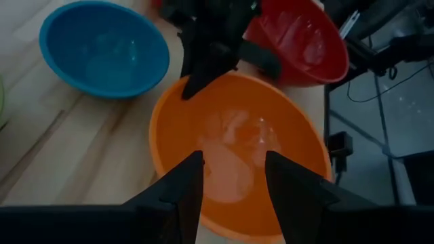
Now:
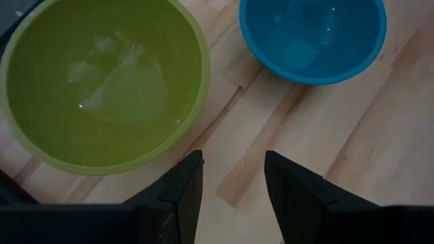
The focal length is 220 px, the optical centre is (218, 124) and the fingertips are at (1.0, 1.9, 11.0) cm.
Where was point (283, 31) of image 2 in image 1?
[95, 62]
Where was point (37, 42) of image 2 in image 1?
out of view
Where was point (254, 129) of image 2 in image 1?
[82, 146]
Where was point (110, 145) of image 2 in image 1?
out of view
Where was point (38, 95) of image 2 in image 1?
out of view
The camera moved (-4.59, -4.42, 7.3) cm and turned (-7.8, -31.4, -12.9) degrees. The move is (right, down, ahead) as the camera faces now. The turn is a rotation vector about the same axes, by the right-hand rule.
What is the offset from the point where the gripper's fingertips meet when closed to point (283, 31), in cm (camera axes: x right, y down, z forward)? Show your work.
Same point in image 1: (95, 62)
Lens distortion: small
Without the rotation = (95, 62) rotated by (7.8, 31.4, 12.9) degrees = (242, 26)
Parallax in x = 242 - 283 = -41 px
Pixels from centre = 242 - 218 = 24 px
Depth = (focal length * move right - pixels from centre * move ahead) / parallax = (220 * (-4.59) - 24 * 7.3) / (-41) = (-1009.8 - 175.2) / (-41) = -1185 / (-41) = 28.9 cm
Right of the camera = (x - centre x) * depth / focal length = (283 - 218) * 28.9 / 220 = 8.5 cm
Down from the camera = (y - centre y) * depth / focal length = (31 - 124) * 28.9 / 220 = -12.2 cm
Offset = (right, down, depth) - fingertips = (8.5, -12.2, 28.9) - (1.0, 1.9, 11.0) = (7.5, -14.1, 17.9) cm
Would closing now pinch that exact spot? no
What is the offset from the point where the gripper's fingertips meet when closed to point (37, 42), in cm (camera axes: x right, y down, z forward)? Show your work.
Same point in image 1: out of view, so can't triangulate
Estimated depth ≈ 21.3 cm
Right of the camera ≈ -17.8 cm
Down from the camera ≈ -8.0 cm
Offset = (right, down, depth) - fingertips = (-17.8, -8.0, 21.3) - (1.0, 1.9, 11.0) = (-18.8, -9.9, 10.3) cm
Would closing now pinch that exact spot? no
